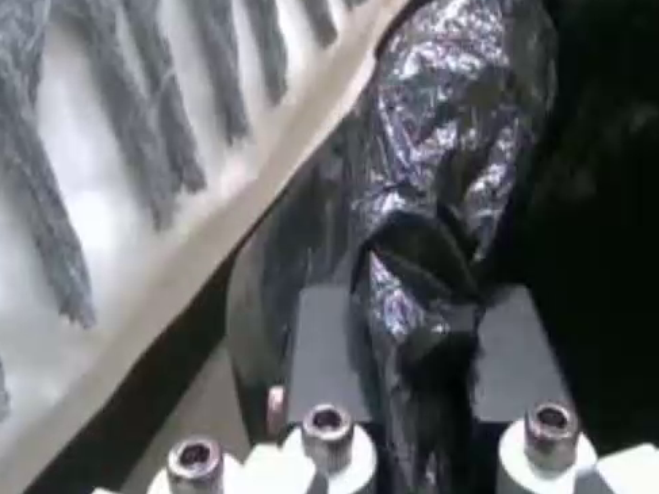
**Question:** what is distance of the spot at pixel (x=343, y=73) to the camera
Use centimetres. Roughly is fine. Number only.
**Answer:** 51

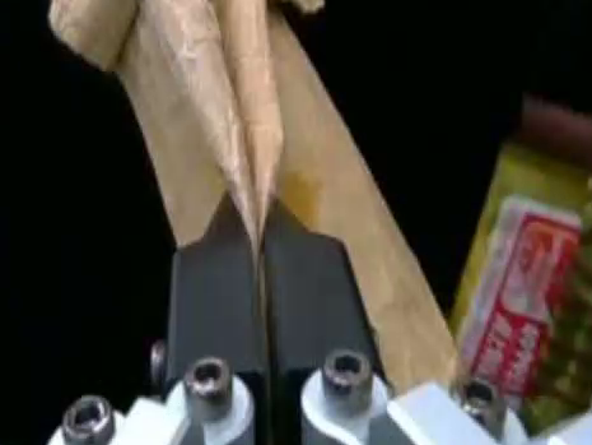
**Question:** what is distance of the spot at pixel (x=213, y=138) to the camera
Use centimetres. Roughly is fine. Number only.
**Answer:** 12

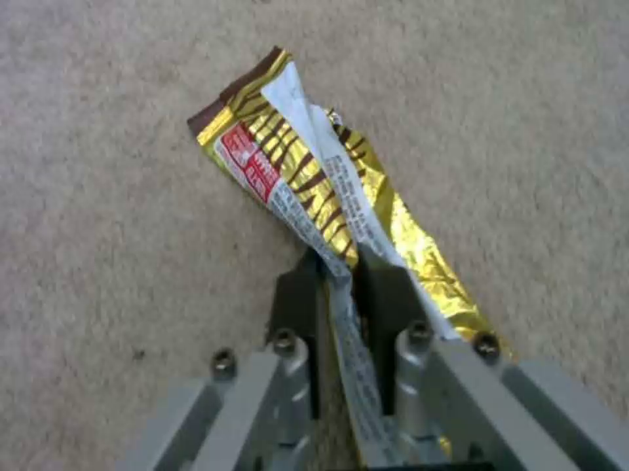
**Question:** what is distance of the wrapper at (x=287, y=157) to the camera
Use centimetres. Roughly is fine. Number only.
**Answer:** 13

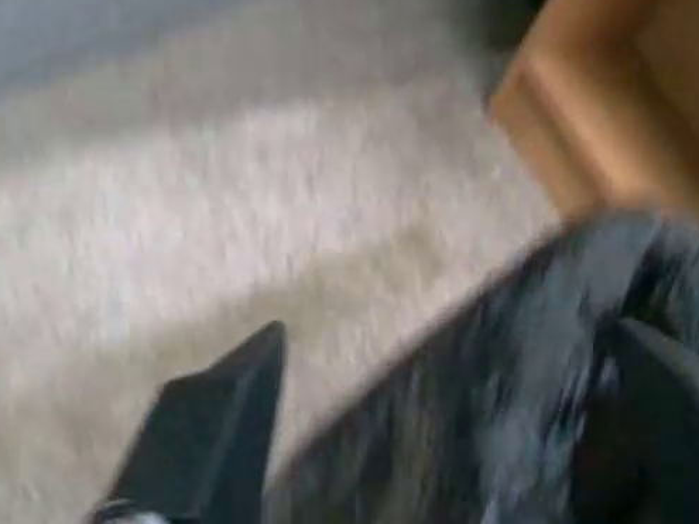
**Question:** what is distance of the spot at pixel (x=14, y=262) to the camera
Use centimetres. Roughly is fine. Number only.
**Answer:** 41

